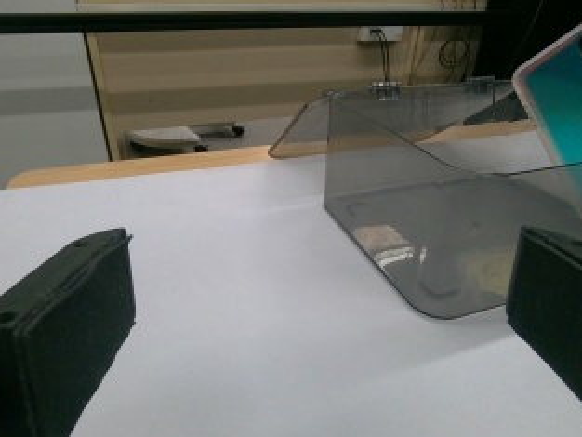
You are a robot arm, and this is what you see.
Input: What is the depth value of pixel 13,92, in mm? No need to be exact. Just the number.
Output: 1155
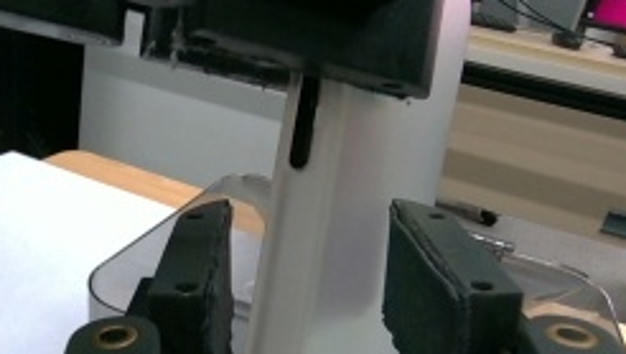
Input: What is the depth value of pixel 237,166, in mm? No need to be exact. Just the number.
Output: 1619
